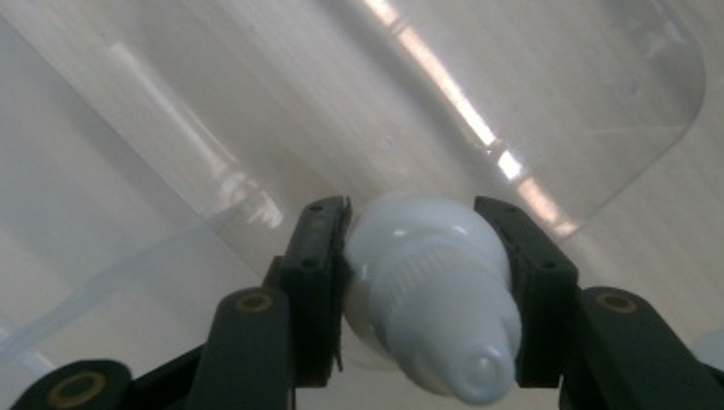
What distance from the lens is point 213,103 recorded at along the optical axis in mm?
155

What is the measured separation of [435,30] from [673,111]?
3.80 inches

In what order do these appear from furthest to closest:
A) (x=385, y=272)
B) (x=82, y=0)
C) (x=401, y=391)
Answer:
(x=401, y=391) → (x=82, y=0) → (x=385, y=272)

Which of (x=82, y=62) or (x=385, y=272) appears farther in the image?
(x=82, y=62)

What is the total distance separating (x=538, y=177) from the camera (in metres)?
0.163

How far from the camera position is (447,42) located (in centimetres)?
15.4

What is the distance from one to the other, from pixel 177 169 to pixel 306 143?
48 mm

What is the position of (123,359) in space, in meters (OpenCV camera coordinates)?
(-0.094, 0.061, 0.171)

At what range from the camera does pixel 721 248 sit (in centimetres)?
17.1

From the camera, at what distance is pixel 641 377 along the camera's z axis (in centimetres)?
5.3

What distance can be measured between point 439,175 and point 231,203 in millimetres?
78

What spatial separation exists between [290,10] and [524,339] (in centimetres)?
13.0

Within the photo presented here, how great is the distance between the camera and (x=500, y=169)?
162 mm

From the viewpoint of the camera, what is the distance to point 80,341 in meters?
0.169

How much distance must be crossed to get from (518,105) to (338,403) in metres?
0.138

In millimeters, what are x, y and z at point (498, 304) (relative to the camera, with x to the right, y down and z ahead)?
(20, 15, 64)

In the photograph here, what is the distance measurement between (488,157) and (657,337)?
0.353ft

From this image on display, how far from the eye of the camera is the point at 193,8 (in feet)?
0.488

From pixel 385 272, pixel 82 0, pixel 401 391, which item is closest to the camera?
pixel 385 272

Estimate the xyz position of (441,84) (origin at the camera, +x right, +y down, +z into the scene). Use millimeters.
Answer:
(29, -44, 156)

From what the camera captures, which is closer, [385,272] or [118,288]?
[385,272]

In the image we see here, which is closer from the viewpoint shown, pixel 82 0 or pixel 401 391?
pixel 82 0

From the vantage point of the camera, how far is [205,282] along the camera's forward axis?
166 millimetres
